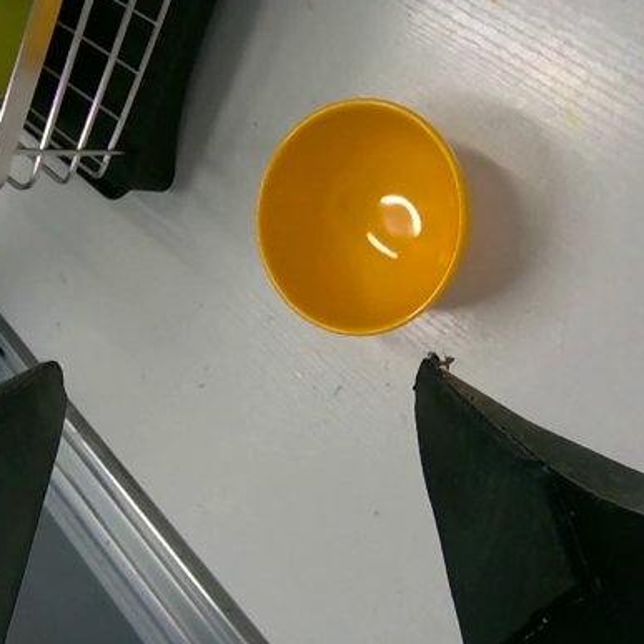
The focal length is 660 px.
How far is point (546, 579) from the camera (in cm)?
7.9
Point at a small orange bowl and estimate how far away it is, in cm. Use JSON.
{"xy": [363, 205], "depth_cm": 34.8}
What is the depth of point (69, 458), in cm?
55.1
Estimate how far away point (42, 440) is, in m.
0.13
